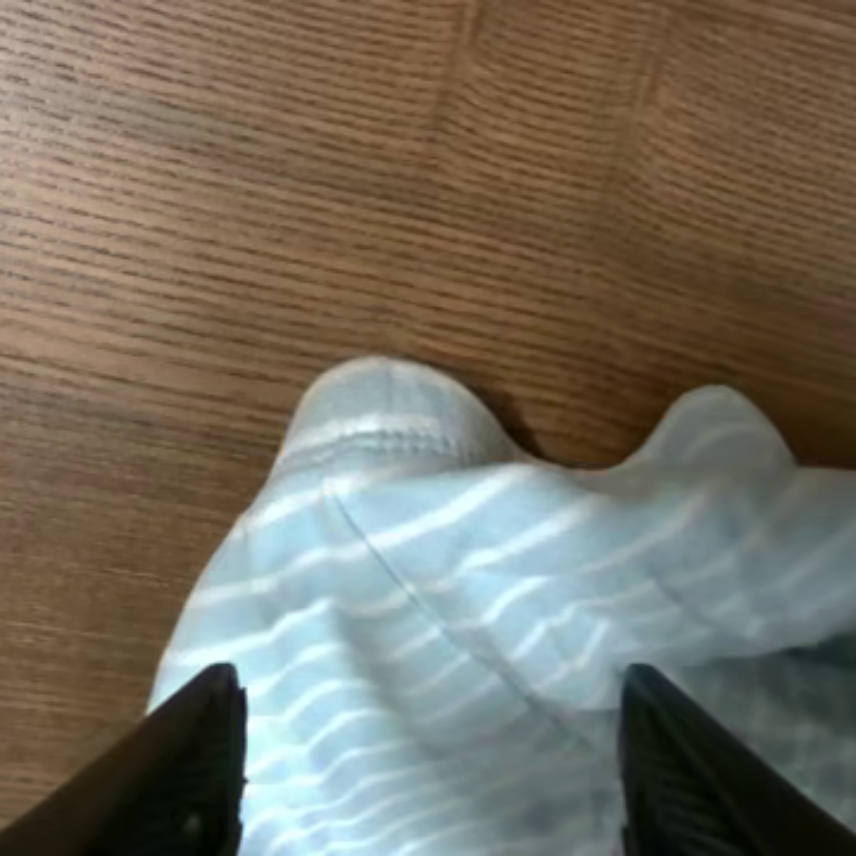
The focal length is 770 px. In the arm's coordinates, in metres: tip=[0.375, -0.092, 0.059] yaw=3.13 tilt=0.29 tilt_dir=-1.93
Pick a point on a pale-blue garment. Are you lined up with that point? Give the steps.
Pale-blue garment: at (445, 581)
Where the gripper would land: (405, 544)
Offset right in the image ≈ 0.009 m
Offset up in the image ≈ -0.009 m
Image right, in the arm's axes = (cos(yaw), sin(yaw)) = (cos(3.13), sin(3.13)) = (-1.000, 0.012)
Image up, in the arm's axes = (-sin(yaw), cos(yaw)) = (-0.012, -1.000)
Move = offset right × image right + offset up × image up = 0.009 × (-1.000, 0.012) + (-0.009) × (-0.012, -1.000) = (-0.009, 0.009) m
New position = tip + move = (0.375, -0.092) + (-0.009, 0.009) = (0.366, -0.083) m
Length of the move = √((-0.009)² + 0.009²) = 0.013 m
Lined up (within 0.02 m)? 0.013 < 0.02, so yes
